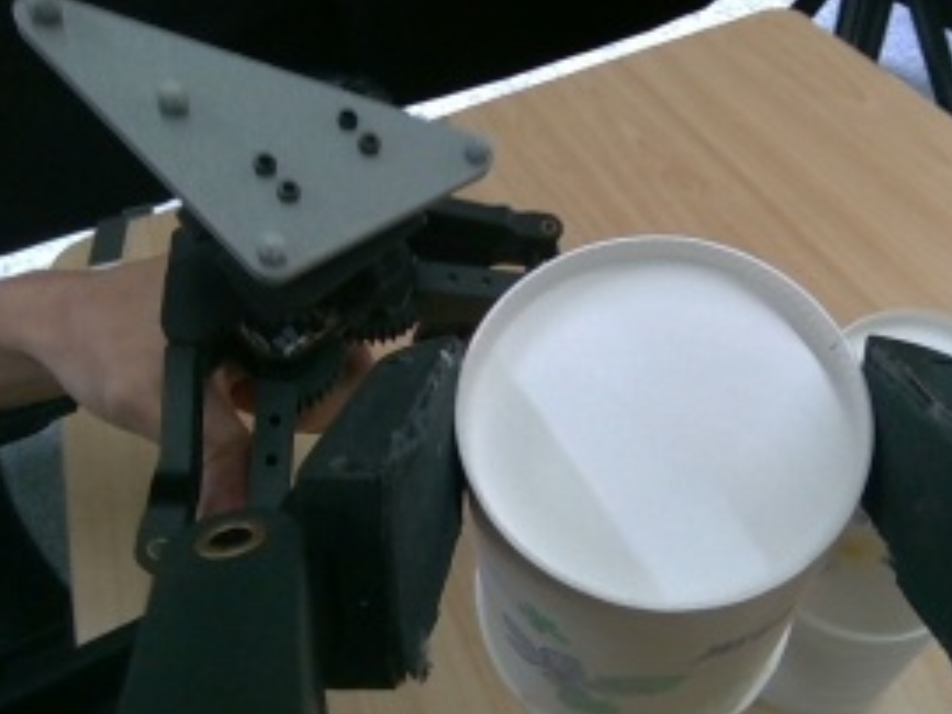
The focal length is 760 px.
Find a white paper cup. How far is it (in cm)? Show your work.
Location: (663, 421)
Edges: (474, 491), (859, 491)
Span in the image = 859 - 474 = 385 px
True span ≈ 4.4 cm
Distance = focal length * true span / span in the image = 760 * 4.4 / 385 = 8.7 cm
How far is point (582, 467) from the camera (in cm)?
8.9
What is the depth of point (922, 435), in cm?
8.4
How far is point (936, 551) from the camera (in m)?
0.082
